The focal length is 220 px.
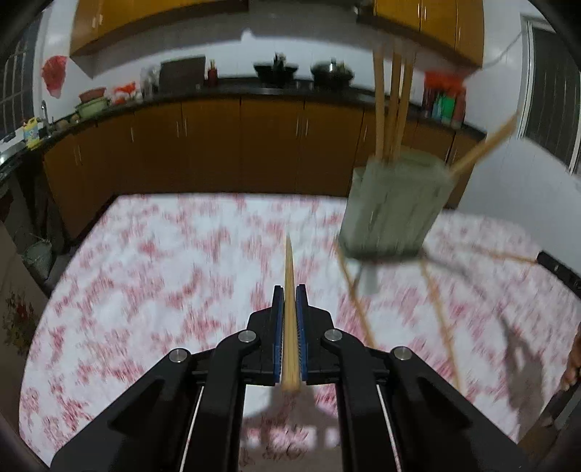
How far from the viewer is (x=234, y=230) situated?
1.058 ft

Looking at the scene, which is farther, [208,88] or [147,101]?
[208,88]

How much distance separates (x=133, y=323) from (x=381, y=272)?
1.029ft

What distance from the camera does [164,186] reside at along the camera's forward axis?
142.4 centimetres

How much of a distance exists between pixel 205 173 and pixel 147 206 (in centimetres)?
114.2

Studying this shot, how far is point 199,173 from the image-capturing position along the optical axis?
1387 mm

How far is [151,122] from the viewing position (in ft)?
3.637

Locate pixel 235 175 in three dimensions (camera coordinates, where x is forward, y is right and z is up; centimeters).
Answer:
(142.2, -36.3, 40.0)

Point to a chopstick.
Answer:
[289,308]

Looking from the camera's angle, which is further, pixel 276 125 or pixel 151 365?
pixel 276 125

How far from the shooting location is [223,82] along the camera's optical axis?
1.420 m

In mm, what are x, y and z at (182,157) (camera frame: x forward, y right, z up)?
(1295, -709, 520)

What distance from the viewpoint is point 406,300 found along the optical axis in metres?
0.249

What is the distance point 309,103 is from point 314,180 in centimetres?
52.5

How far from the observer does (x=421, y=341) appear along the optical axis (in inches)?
7.97

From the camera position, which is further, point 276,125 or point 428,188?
point 276,125

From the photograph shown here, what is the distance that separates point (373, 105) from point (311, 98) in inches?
15.54

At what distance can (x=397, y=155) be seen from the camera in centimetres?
19.0
